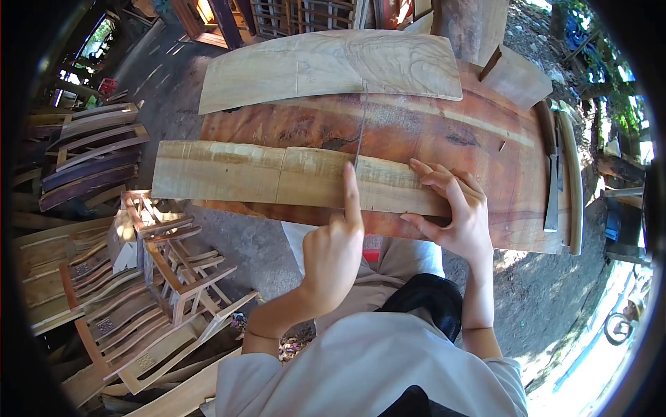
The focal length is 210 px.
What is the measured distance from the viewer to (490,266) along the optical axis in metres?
0.244

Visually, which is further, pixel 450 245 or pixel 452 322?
pixel 452 322

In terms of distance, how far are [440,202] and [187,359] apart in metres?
1.514

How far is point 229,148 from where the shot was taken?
30.8 centimetres

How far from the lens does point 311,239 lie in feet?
0.740

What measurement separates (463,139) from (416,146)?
0.081 m

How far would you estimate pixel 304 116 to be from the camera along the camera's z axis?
308 millimetres

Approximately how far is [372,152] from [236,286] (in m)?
1.414

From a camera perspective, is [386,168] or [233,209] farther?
[233,209]

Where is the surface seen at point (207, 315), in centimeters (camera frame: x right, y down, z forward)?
(-100.6, 81.0, 129.0)

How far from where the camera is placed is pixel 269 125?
318 mm

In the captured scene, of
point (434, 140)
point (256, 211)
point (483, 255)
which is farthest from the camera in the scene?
point (256, 211)

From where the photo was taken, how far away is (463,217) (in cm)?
20.5

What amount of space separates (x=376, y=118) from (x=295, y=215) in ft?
0.621

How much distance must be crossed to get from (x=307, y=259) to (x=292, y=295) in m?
0.062

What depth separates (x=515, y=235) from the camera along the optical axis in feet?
0.829

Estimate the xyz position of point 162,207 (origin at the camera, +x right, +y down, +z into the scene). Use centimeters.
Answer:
(-155.3, -3.7, 142.6)

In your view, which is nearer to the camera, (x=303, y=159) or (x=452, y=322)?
(x=303, y=159)

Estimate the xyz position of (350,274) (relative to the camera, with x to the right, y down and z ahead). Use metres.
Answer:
(0.015, 0.068, 0.226)

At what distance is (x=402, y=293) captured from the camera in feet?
1.331

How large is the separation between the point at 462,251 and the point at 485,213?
0.185 feet

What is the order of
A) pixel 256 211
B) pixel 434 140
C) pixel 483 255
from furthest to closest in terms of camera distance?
1. pixel 256 211
2. pixel 434 140
3. pixel 483 255

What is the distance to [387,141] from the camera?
288mm
